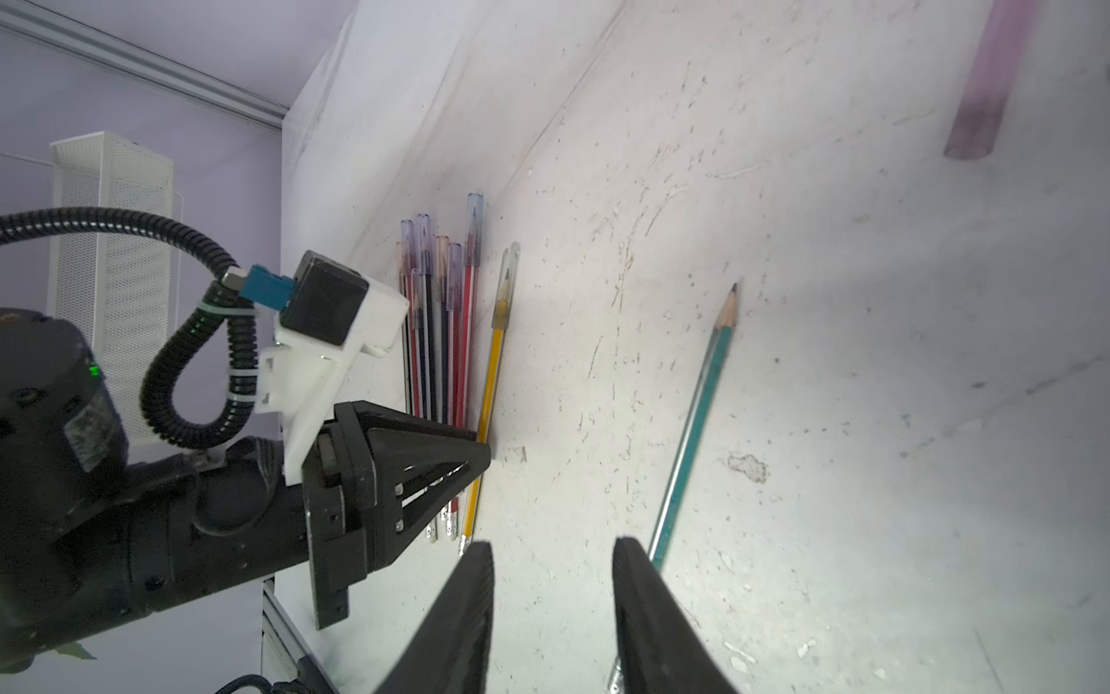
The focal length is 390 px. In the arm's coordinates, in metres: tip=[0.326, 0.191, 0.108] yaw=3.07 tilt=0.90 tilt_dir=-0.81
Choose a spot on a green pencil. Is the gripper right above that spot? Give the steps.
Green pencil: at (691, 421)
Where the gripper would land: (704, 485)
Error right in the picture ~ -0.003 m
Error up in the picture ~ 0.024 m
Picture right, in the arm's axes = (cos(yaw), sin(yaw)) = (cos(3.07), sin(3.07)) = (-0.997, 0.072)
Picture up, in the arm's axes = (-sin(yaw), cos(yaw)) = (-0.072, -0.997)
Move = error right * picture right + error up * picture up = -0.003 * (-0.997, 0.072) + 0.024 * (-0.072, -0.997) = (0.001, -0.024) m
New position = tip + move = (0.326, 0.191) + (0.001, -0.024) = (0.327, 0.167) m
Distance to move = sqrt(0.001**2 + (-0.024)**2) = 0.024 m
Lined up (within 0.02 m)? 0.024 >= 0.02, so no
